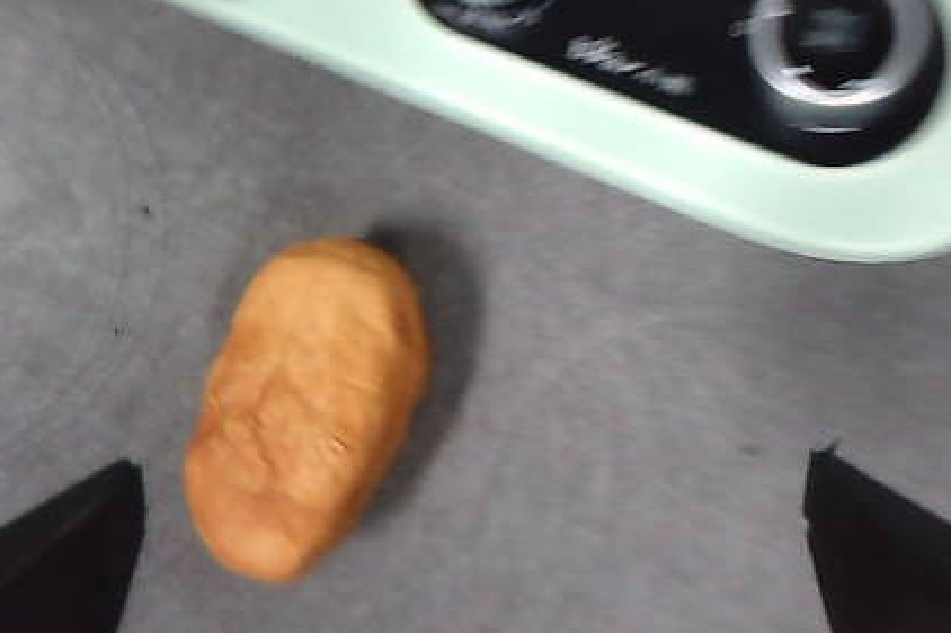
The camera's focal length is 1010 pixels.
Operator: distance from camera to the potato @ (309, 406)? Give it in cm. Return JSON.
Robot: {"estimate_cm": 26.4}
